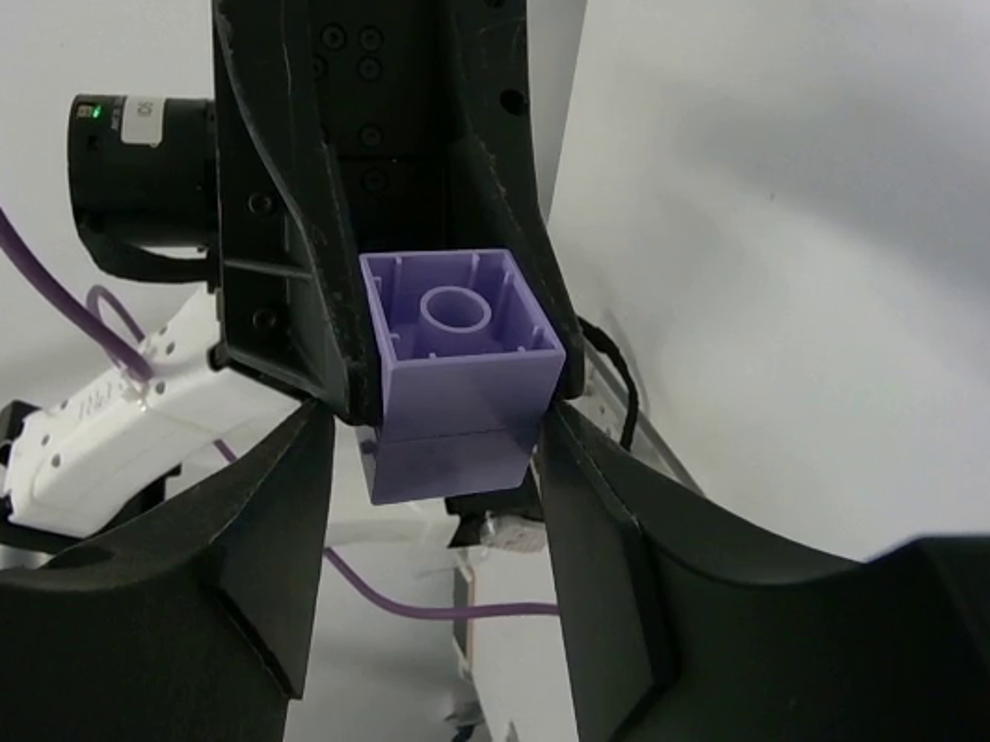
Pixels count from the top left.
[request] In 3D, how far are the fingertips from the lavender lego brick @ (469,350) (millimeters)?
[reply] 23 mm
